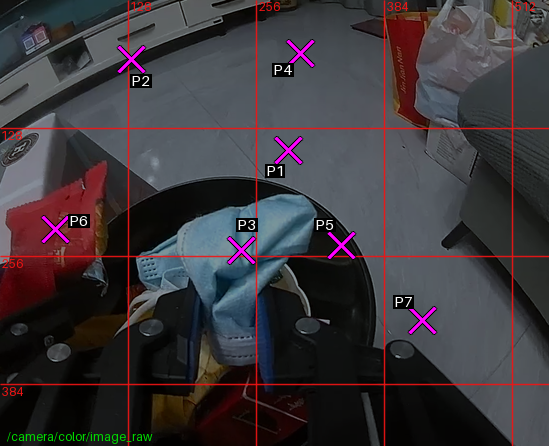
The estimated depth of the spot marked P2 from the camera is 1533 millimetres.
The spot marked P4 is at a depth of 1375 millimetres.
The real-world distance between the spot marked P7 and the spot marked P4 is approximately 1323 millimetres.
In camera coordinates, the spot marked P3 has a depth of 100 millimetres.
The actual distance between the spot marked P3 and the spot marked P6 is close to 85 millimetres.
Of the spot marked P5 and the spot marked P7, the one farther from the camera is the spot marked P7.
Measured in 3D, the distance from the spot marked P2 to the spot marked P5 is 1888 millimetres.
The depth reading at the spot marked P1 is 924 millimetres.
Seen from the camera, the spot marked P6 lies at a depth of 111 millimetres.
